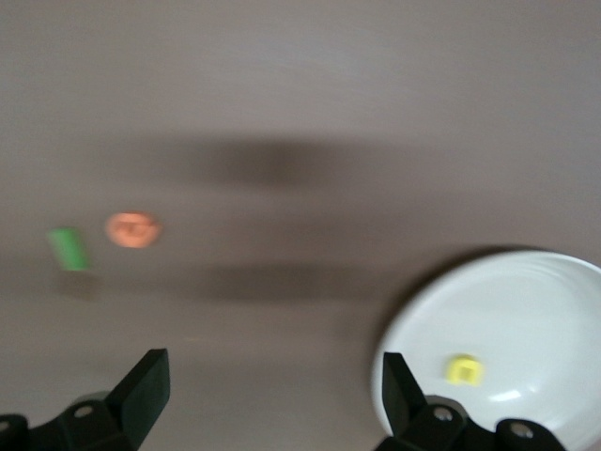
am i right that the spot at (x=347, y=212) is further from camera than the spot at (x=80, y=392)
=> no
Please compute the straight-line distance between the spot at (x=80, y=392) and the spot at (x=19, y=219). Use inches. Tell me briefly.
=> Around 5.9 inches, point to point.
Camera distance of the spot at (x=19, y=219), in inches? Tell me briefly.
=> Roughly 10.0 inches.
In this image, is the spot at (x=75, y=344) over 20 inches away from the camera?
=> no
